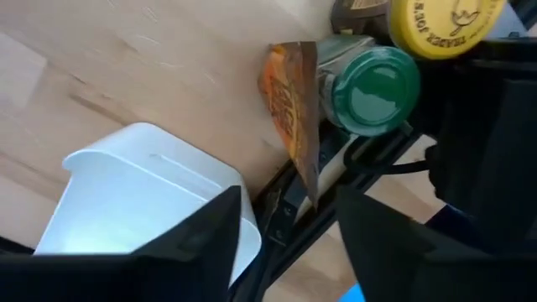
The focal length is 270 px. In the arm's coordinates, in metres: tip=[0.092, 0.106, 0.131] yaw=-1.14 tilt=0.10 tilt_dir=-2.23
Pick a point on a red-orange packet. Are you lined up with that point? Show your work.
Red-orange packet: pixel (291, 105)
Going straight down, the gripper lands at: (277, 126)
Gap right in the image ≈ 0.005 m
Gap up in the image ≈ 0.021 m
Image right, in the arm's axes = (cos(yaw), sin(yaw)) = (cos(-1.14), sin(-1.14)) = (0.418, -0.909)
Image up, in the arm's axes = (-sin(yaw), cos(yaw)) = (0.909, 0.418)
Move = gap right · image right + gap up · image up = 0.005 · (0.418, -0.909) + 0.021 · (0.909, 0.418) = (0.021, 0.004) m
New position = tip + move = (0.092, 0.106) + (0.021, 0.004) = (0.113, 0.110) m
Length of the move = √(0.021² + 0.004²) = 0.021 m
Lined up (within 0.02 m)? 0.021 ≥ 0.02, so no
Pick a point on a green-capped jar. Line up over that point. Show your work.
Green-capped jar: pixel (373, 88)
Going straight down, the gripper lands at: (277, 126)
Gap right in the image ≈ 0.041 m
Gap up in the image ≈ 0.034 m
Image right, in the arm's axes = (cos(yaw), sin(yaw)) = (cos(-1.14), sin(-1.14)) = (0.418, -0.909)
Image up, in the arm's axes = (-sin(yaw), cos(yaw)) = (0.909, 0.418)
Move = gap right · image right + gap up · image up = 0.041 · (0.418, -0.909) + 0.034 · (0.909, 0.418) = (0.048, -0.023) m
New position = tip + move = (0.092, 0.106) + (0.048, -0.023) = (0.140, 0.083) m
Length of the move = √(0.048² + (-0.023)²) = 0.053 m
Lined up before the move (within 0.02 m)? 0.053 ≥ 0.02, so no
